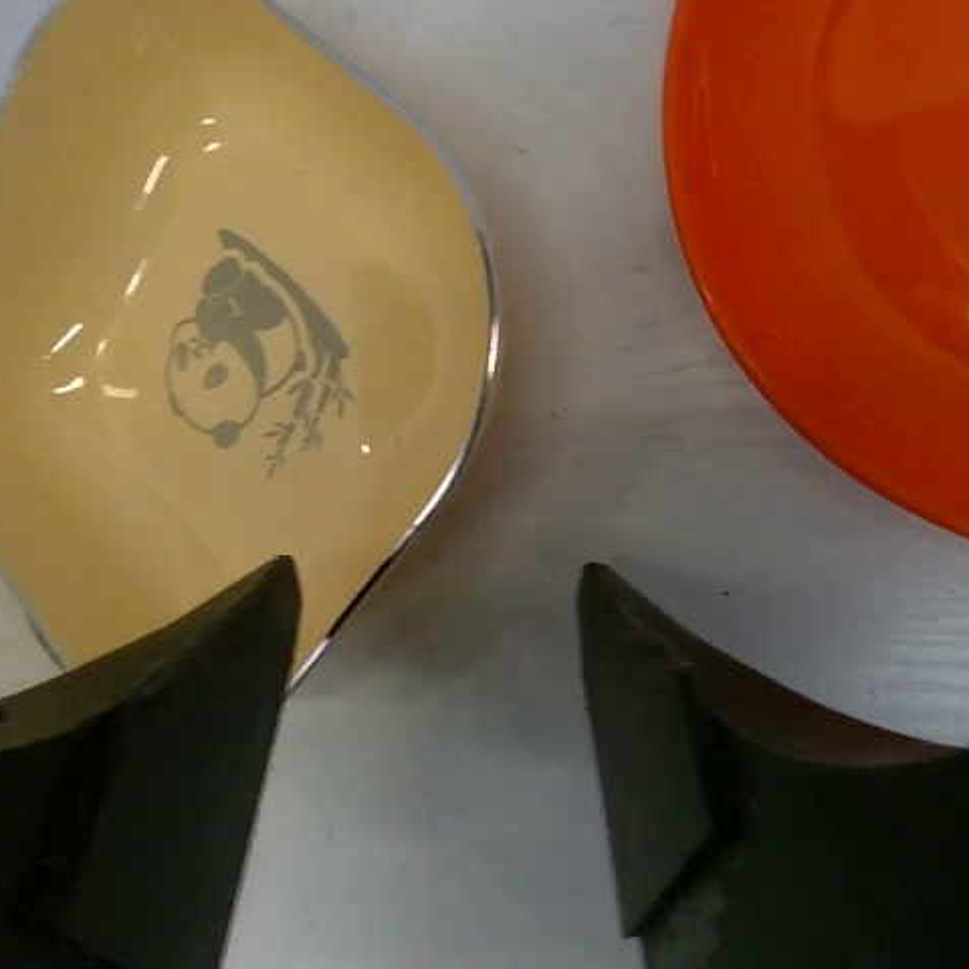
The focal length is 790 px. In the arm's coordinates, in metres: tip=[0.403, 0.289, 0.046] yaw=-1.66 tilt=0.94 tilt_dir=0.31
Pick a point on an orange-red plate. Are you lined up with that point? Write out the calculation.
Orange-red plate: at (895, 170)
Spot straight below the gripper: (495, 569)
Gap right in the picture: about 0.075 m
Gap up in the picture: about 0.071 m
Picture right, in the arm's axes = (cos(yaw), sin(yaw)) = (cos(-1.66), sin(-1.66)) = (-0.089, -0.996)
Picture up, in the arm's axes = (-sin(yaw), cos(yaw)) = (0.996, -0.089)
Move = gap right * picture right + gap up * picture up = 0.075 * (-0.089, -0.996) + 0.071 * (0.996, -0.089) = (0.064, -0.081) m
Goal = tip + move = (0.403, 0.289) + (0.064, -0.081) = (0.467, 0.208) m
Distance to move = sqrt(0.064^2 + (-0.081)^2) = 0.103 m
Lined up (within 0.02 m)? 0.103 >= 0.02, so no
